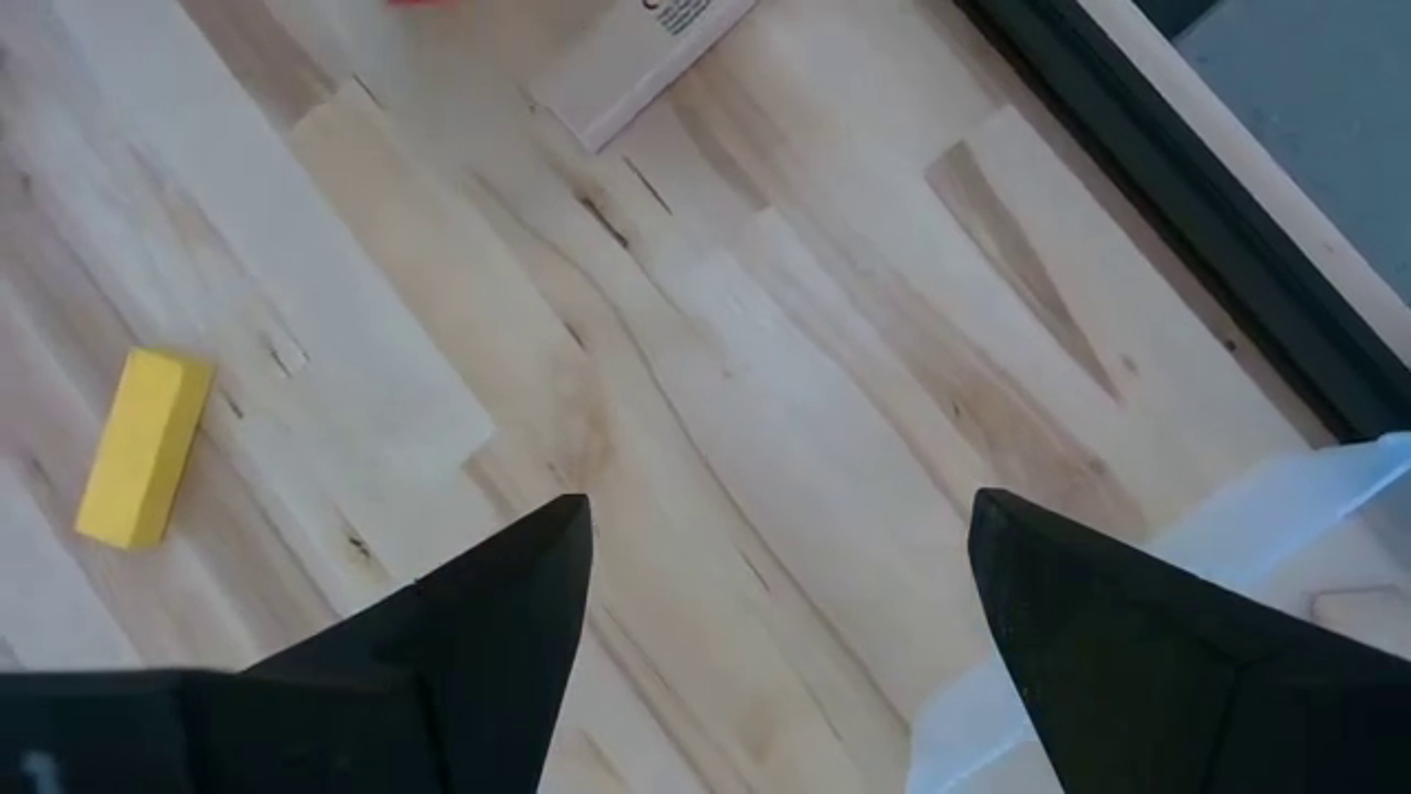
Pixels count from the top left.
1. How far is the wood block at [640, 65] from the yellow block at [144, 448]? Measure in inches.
approx. 9.3 inches
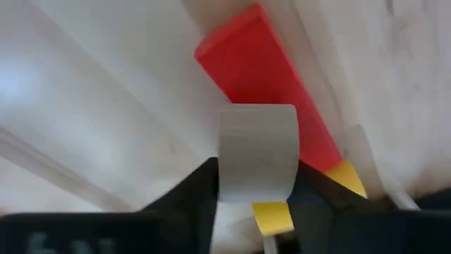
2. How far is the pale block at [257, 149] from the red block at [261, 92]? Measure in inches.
approx. 1.1 inches
